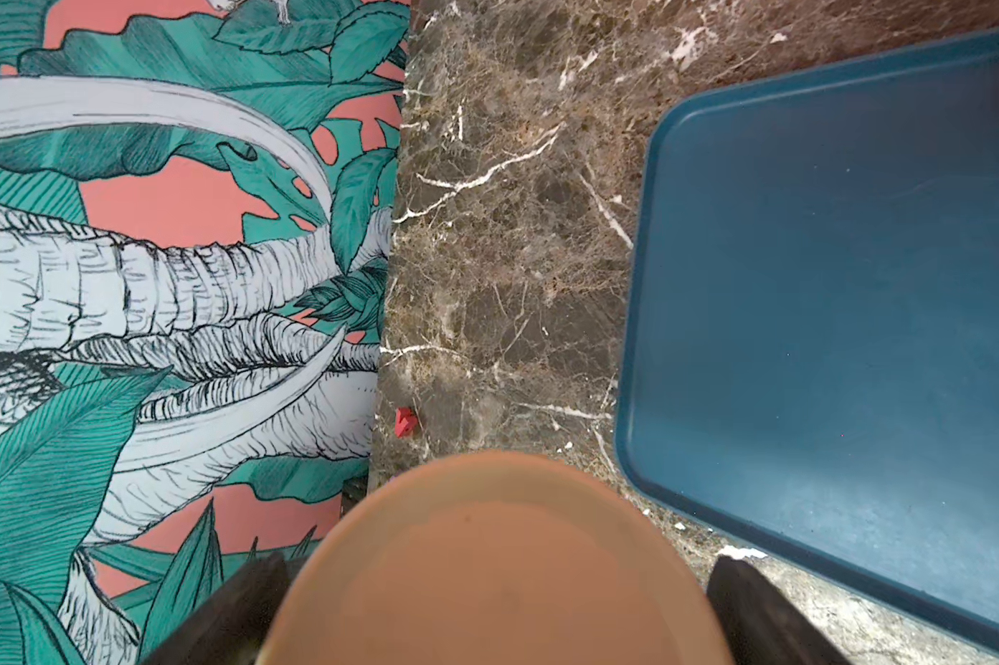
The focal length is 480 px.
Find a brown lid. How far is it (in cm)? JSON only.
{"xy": [494, 590], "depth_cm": 7.7}
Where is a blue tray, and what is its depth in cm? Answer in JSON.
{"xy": [853, 414], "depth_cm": 26.7}
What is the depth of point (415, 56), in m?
0.619
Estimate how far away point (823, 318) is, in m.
0.280
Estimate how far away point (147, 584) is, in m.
0.514
